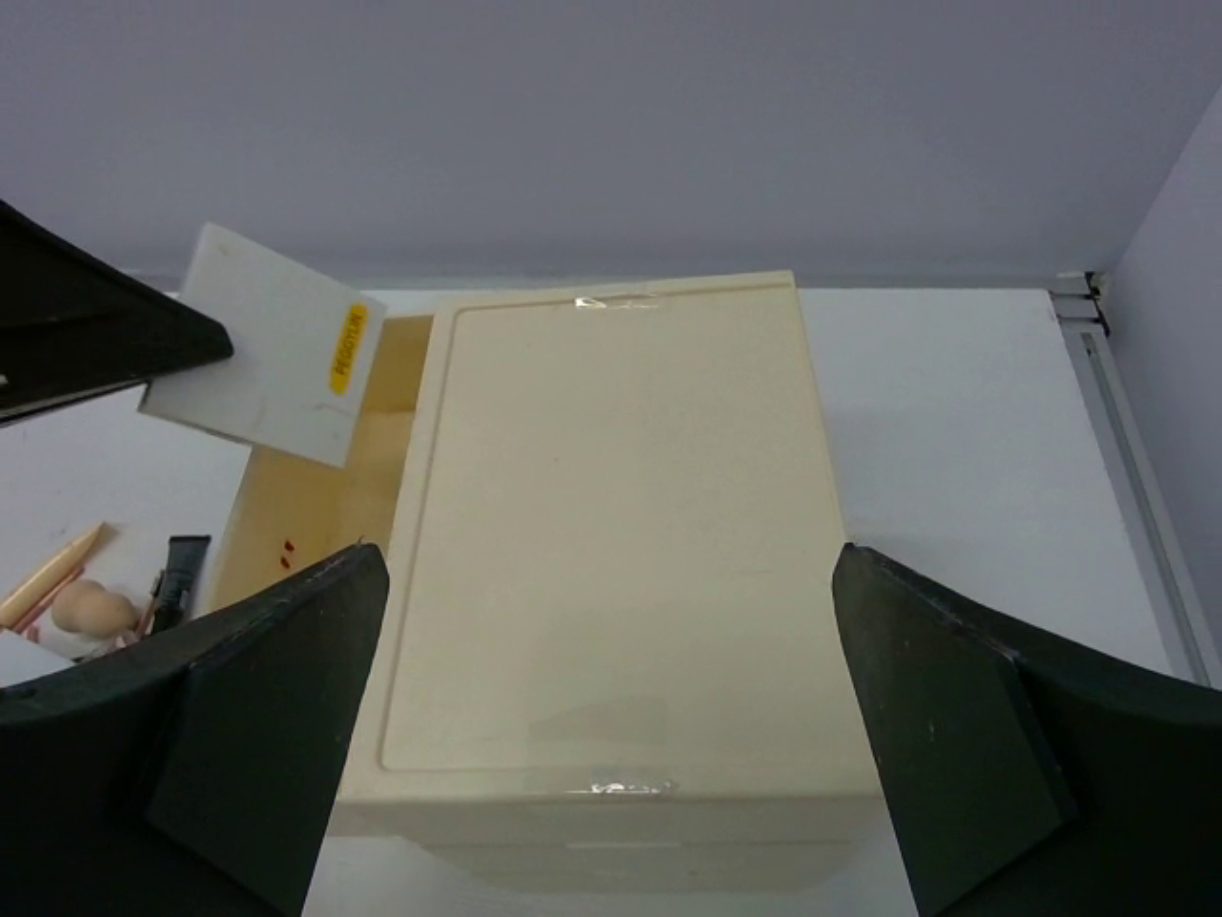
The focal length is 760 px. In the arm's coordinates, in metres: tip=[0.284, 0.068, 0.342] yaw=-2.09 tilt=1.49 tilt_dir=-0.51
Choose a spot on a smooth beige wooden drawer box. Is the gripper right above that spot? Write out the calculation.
Smooth beige wooden drawer box: at (608, 696)
Going straight down, the gripper lands at: (643, 723)
Gap right in the image: about -0.012 m
Gap up in the image: about 0.008 m
Image right, in the arm's axes = (cos(yaw), sin(yaw)) = (cos(-2.09), sin(-2.09)) = (-0.496, -0.868)
Image up, in the arm's axes = (-sin(yaw), cos(yaw)) = (0.868, -0.496)
Move = gap right * image right + gap up * image up = -0.012 * (-0.496, -0.868) + 0.008 * (0.868, -0.496) = (0.013, 0.006) m
New position = tip + move = (0.284, 0.068) + (0.013, 0.006) = (0.297, 0.074) m
Length of the move = sqrt(0.013^2 + 0.006^2) = 0.014 m
Lined up (within 0.02 m)? 0.014 < 0.02, so yes
